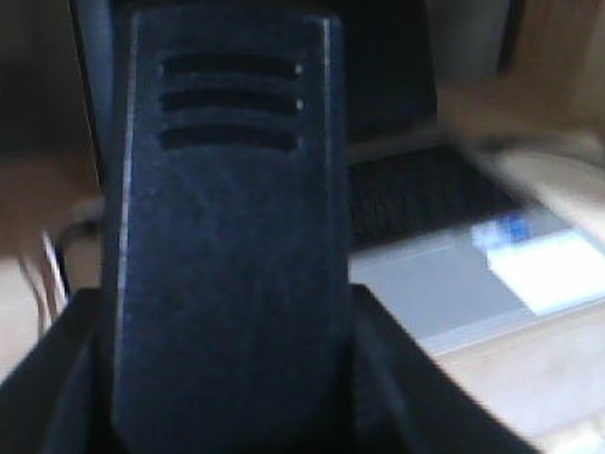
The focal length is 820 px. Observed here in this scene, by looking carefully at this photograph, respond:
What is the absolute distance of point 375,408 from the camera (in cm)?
8.7

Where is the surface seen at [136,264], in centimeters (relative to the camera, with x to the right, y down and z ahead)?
(-1.9, 0.4, 9.3)

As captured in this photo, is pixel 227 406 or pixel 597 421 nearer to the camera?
pixel 227 406

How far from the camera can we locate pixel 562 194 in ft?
2.219

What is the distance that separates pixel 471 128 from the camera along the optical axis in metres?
0.751

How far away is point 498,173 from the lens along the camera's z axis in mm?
670

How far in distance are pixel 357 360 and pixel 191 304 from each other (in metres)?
0.019

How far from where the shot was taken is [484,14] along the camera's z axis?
0.931m

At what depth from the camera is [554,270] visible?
22.90 inches

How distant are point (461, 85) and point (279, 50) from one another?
2.459ft

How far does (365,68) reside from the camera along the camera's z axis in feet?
2.266

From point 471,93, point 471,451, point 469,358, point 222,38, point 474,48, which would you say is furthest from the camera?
point 474,48

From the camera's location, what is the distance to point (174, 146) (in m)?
0.096

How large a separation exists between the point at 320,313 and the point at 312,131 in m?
0.022

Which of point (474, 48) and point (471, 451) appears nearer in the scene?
point (471, 451)

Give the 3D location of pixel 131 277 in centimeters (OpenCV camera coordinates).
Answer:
(-1.9, 0.6, 9.2)

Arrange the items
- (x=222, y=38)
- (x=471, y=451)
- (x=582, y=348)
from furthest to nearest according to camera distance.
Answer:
(x=582, y=348) → (x=222, y=38) → (x=471, y=451)

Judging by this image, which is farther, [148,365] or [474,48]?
[474,48]

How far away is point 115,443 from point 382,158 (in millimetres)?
601

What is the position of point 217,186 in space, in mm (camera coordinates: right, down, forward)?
(-10, -5, 96)

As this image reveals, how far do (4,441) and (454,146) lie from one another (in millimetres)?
648

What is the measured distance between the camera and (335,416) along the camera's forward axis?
0.288ft

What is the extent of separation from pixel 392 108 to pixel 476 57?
0.936 ft
